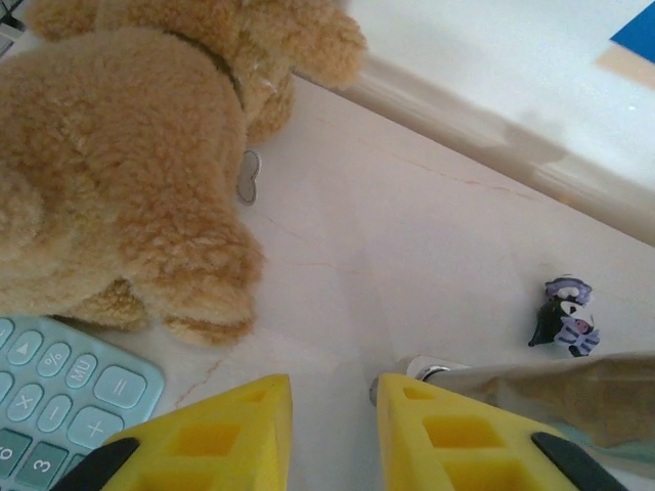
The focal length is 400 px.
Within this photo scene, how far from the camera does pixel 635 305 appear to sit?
344 millimetres

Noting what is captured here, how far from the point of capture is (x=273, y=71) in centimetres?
22.3

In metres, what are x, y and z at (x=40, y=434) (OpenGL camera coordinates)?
(-0.138, -0.091, -0.192)

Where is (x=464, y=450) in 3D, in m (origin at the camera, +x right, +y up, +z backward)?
(0.021, -0.031, -0.060)

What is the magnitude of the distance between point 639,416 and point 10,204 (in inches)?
7.39

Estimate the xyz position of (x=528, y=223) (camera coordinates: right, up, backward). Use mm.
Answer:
(170, 18, -339)

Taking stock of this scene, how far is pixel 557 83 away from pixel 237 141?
225 millimetres

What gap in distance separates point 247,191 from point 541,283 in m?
0.243

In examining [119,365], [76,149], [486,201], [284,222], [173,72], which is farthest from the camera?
[486,201]

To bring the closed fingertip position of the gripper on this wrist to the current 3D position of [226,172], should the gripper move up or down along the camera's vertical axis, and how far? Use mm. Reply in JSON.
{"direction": "up", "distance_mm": 63}

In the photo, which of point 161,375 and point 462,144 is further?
point 462,144

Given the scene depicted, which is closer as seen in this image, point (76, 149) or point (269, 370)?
point (76, 149)

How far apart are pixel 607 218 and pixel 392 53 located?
0.839 ft

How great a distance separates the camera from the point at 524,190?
350 millimetres

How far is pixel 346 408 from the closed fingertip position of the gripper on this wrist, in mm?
172

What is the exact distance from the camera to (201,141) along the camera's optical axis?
0.150m

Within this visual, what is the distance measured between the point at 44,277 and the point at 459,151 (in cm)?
30.9

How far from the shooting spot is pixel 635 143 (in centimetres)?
29.4

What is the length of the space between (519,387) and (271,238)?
6.93 inches

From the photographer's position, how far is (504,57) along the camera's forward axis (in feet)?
0.873

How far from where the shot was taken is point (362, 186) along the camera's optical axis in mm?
304

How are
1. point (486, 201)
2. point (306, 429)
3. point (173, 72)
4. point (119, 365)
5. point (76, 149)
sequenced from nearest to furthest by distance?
1. point (76, 149)
2. point (173, 72)
3. point (119, 365)
4. point (306, 429)
5. point (486, 201)

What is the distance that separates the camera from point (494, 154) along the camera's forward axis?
34.5cm

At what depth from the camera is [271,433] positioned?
0.071 m

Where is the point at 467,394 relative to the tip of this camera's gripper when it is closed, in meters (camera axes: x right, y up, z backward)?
(0.057, -0.028, -0.074)

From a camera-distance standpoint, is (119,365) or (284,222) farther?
(284,222)

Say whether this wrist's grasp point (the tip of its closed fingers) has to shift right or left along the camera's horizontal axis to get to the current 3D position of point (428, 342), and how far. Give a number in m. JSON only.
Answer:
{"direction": "right", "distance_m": 0.068}
